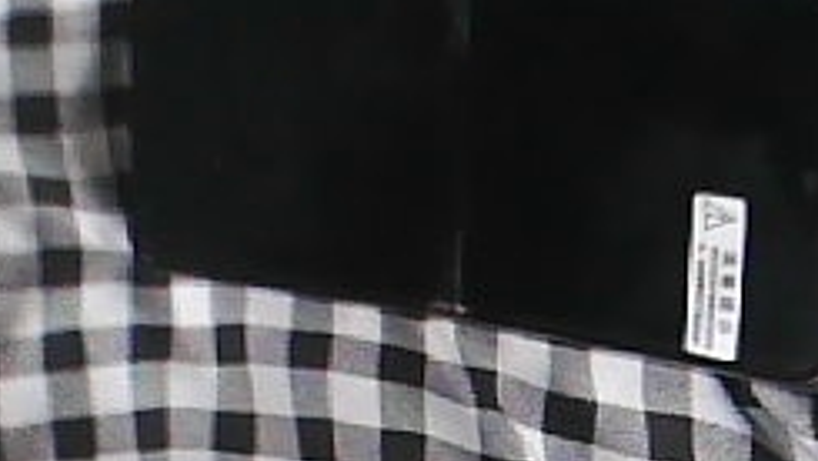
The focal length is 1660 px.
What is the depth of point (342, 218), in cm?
34.8
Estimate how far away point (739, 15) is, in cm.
29.5
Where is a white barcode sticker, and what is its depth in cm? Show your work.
Location: (712, 268)
Endpoints: (711, 358), (720, 195)
Apparent span = √((720 - 711)² + (358 - 195)²) = 163 px
Physical span ≈ 3.1 cm
Depth = focal length × physical span / apparent span = 1660 × 3.1 / 163 = 31.6 cm
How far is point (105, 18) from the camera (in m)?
0.37
